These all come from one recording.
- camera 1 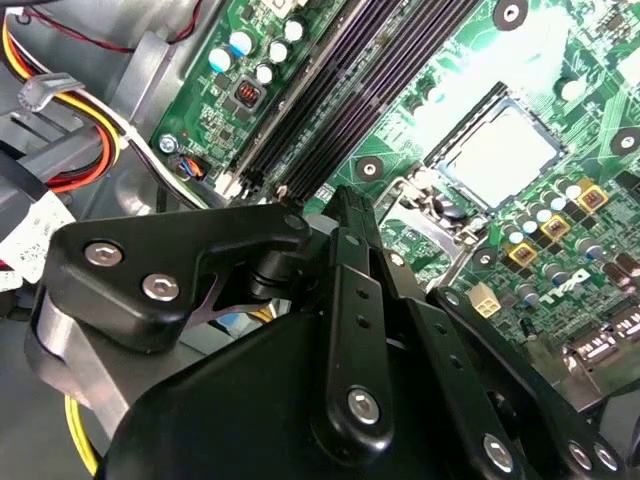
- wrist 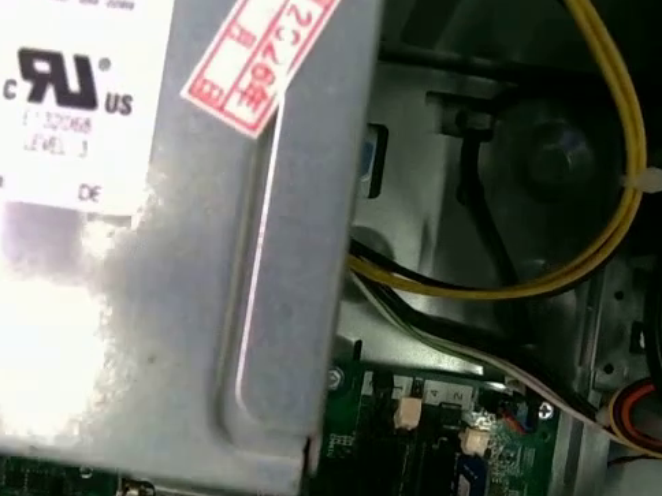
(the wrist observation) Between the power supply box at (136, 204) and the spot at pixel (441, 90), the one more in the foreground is the power supply box at (136, 204).
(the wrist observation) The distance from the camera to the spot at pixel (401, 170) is 19.9 cm.
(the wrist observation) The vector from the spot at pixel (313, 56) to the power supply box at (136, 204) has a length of 1.8 cm.
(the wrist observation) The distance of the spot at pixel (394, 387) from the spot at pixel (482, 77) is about 11.6 cm.
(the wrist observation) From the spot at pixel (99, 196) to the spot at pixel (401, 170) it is 16.6 cm.
